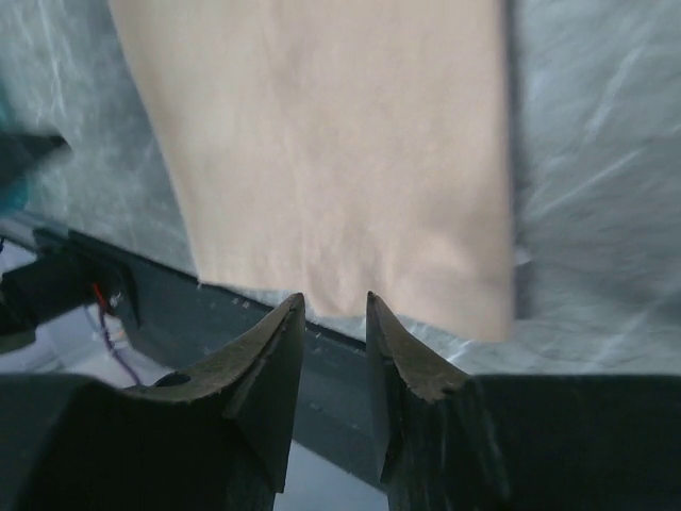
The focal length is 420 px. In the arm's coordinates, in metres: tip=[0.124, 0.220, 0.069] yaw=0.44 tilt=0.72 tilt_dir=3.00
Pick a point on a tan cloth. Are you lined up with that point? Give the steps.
Tan cloth: pixel (330, 130)
Spot straight below the gripper: (416, 241)
Offset right in the image ≈ -0.048 m
Offset up in the image ≈ 0.045 m
Image right, in the arm's axes = (cos(yaw), sin(yaw)) = (cos(0.44), sin(0.44)) = (0.905, 0.426)
Image up, in the arm's axes = (-sin(yaw), cos(yaw)) = (-0.426, 0.905)
Move = offset right × image right + offset up × image up = -0.048 × (0.905, 0.426) + 0.045 × (-0.426, 0.905) = (-0.063, 0.020) m
Target = tip + move = (0.124, 0.220) + (-0.063, 0.020) = (0.061, 0.240) m
Distance to move = √((-0.063)² + 0.020²) = 0.066 m
Lined up (within 0.02 m)? 0.066 ≥ 0.02, so no
